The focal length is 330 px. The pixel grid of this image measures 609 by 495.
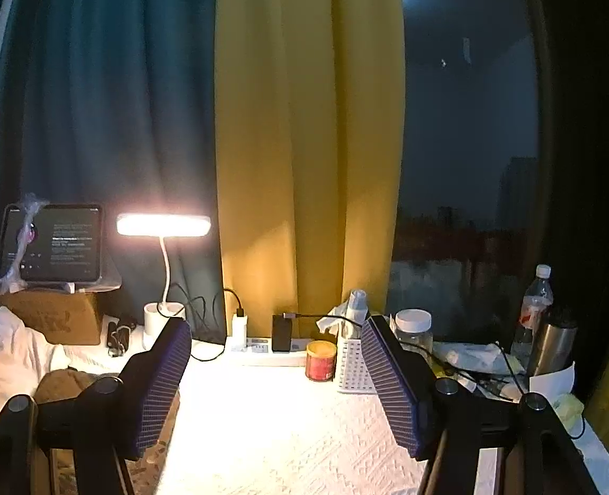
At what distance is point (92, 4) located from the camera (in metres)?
0.436

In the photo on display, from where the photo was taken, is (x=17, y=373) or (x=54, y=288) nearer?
(x=17, y=373)

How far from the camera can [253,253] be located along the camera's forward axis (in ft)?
2.021

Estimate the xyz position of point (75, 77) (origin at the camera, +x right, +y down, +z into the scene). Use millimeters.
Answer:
(-478, -357, 490)

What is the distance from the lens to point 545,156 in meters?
0.698

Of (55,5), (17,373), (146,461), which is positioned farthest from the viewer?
(55,5)

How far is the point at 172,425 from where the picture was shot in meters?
0.414

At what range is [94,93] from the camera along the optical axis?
514 mm

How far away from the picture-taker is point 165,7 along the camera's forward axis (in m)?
0.440

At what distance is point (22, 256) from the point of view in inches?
18.63

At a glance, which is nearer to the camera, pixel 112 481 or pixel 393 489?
pixel 112 481

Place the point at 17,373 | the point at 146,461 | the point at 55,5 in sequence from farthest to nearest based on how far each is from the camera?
the point at 55,5
the point at 17,373
the point at 146,461

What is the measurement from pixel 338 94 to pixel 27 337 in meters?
0.761

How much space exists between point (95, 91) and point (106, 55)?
7.9cm

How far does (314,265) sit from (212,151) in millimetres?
295

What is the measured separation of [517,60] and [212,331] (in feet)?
3.420

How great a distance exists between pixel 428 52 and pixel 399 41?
0.274 m

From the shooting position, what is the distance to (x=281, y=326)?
0.621 metres

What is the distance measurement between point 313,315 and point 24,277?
0.613 m

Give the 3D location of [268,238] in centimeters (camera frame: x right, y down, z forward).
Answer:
(-6.5, -1.7, 59.5)

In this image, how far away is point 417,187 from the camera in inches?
28.08

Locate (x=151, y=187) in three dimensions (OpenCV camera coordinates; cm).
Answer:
(-28.7, -11.2, 55.8)
